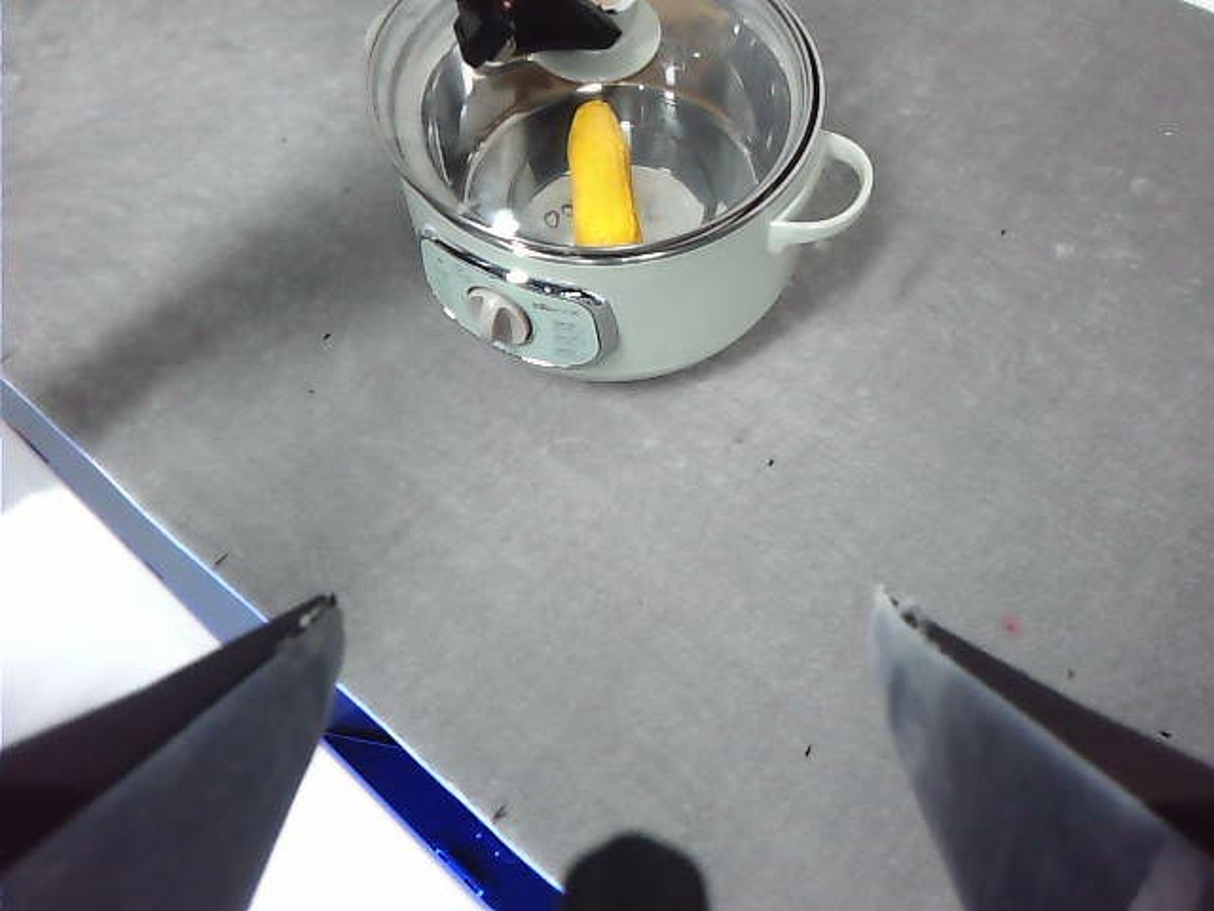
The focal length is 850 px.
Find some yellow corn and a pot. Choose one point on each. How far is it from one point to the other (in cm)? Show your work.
Yellow corn: at (602, 175), depth: about 51.4 cm
Pot: at (626, 314), depth: about 45.5 cm
Gap in the image plane: about 9.4 cm
Depth gap = 51.4 - 45.5 = 5.9 cm
Distance = sqrt(gap in the image plane^2 + depth gap^2) = sqrt(9.4^2 + 5.9^2) = 11.1 cm
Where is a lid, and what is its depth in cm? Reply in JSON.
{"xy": [740, 97], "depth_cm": 52.1}
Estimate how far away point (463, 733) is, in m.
0.457
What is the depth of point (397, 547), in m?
0.503
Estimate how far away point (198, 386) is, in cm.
55.1
